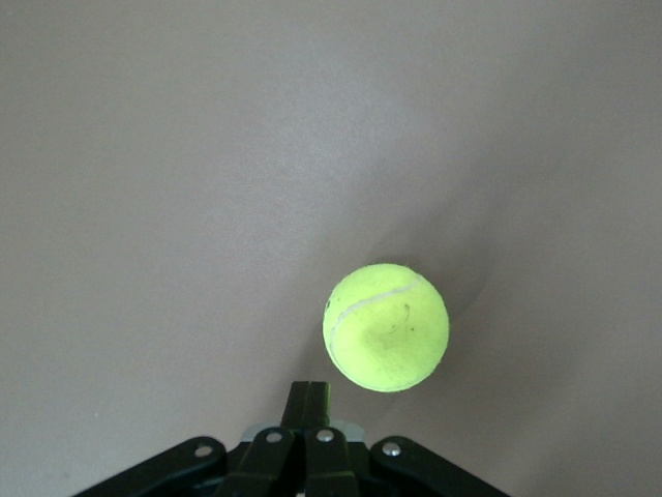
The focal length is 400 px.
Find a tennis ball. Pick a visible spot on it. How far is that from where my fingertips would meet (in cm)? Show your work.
Where the fingertips would meet: at (309, 404), depth: about 16.4 cm
Tennis ball: at (385, 325), depth: about 19.5 cm
Ahead = object depth - fingertip depth = 19.5 - 16.4 = 3.1 cm
Right of the fingertips: about 3.5 cm
Down from the fingertips: about -2.7 cm
Straight-line distance = sqrt(ahead^2 + right^2 + down^2) = sqrt(3.1^2 + 3.5^2 + (-2.7)^2) = 5.4 cm
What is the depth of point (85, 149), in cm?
24.1
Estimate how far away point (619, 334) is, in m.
0.24
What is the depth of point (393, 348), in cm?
19.5
